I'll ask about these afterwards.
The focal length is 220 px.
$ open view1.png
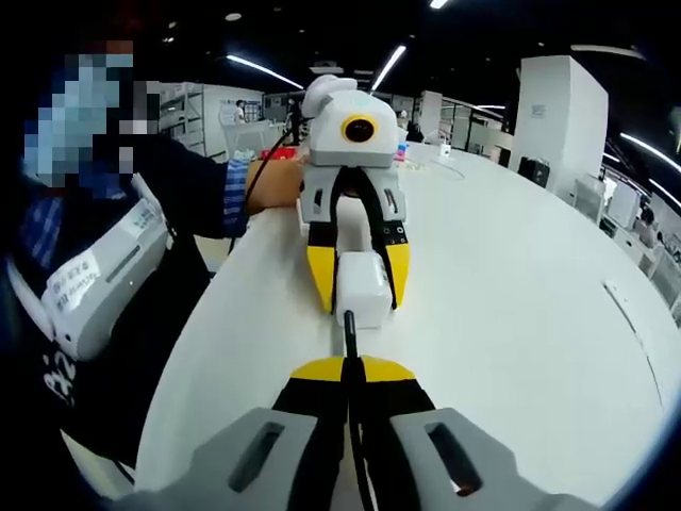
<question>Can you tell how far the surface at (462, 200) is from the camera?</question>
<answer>Around 42.3 centimeters</answer>
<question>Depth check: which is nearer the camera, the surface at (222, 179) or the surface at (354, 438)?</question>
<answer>The surface at (354, 438)</answer>
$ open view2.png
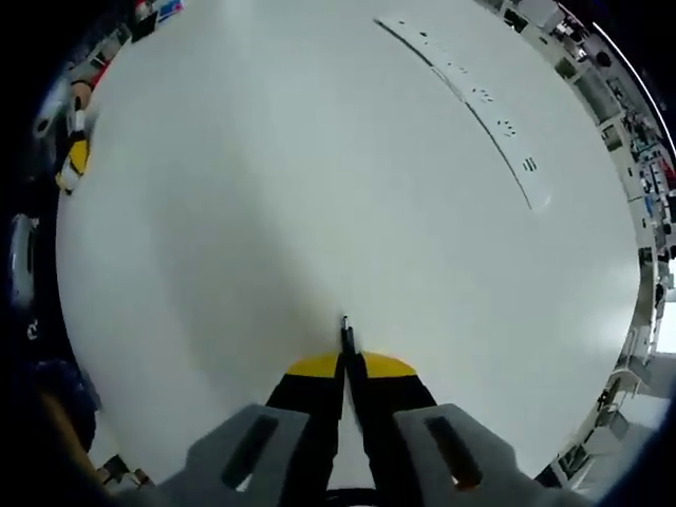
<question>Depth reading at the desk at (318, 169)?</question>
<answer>Around 13.2 centimeters</answer>
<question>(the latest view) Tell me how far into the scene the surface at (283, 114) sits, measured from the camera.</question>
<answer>Around 13.4 centimeters</answer>
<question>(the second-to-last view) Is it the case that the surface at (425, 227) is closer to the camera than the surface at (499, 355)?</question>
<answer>No</answer>
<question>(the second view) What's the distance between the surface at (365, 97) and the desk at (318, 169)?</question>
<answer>Around 7.7 centimeters</answer>
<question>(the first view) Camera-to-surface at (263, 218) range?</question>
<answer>Around 29.7 centimeters</answer>
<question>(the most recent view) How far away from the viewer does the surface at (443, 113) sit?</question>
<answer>Around 14.8 centimeters</answer>
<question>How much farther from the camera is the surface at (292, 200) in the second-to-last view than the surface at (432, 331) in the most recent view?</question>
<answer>18.9 centimeters</answer>
